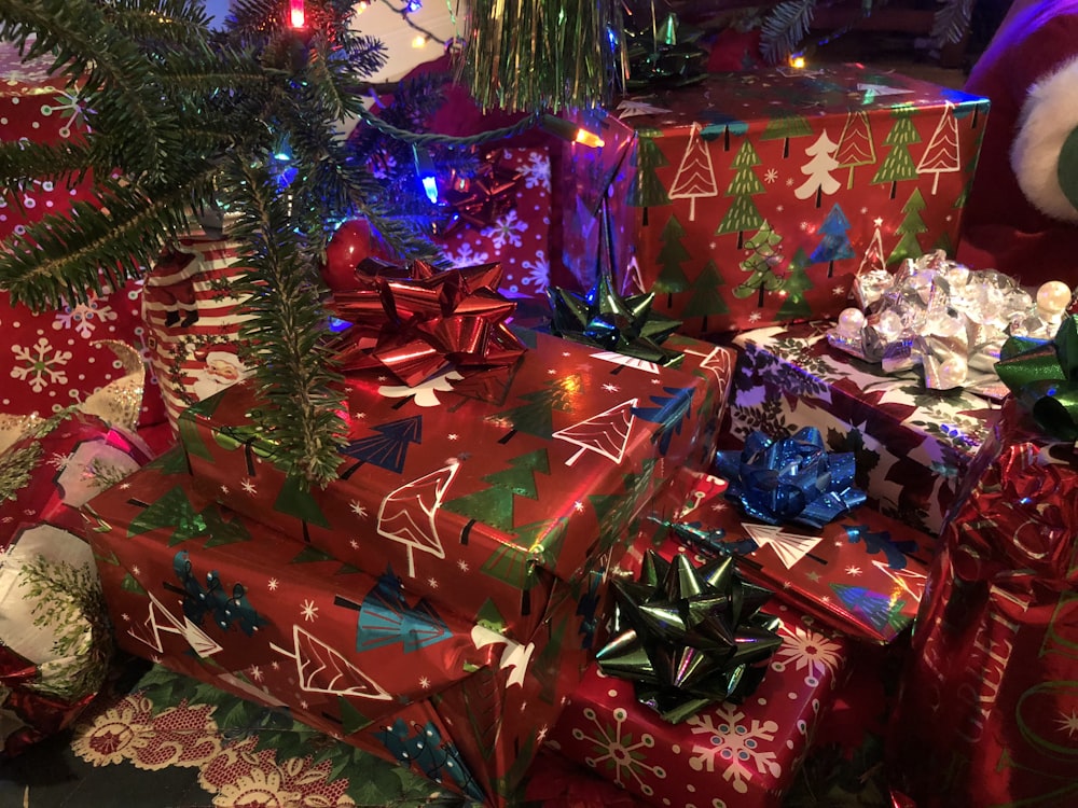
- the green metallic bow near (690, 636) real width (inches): 4
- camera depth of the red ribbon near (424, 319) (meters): 0.64
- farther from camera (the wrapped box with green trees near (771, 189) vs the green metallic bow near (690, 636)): wrapped box with green trees
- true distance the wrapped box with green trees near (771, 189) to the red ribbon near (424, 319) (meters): 0.30
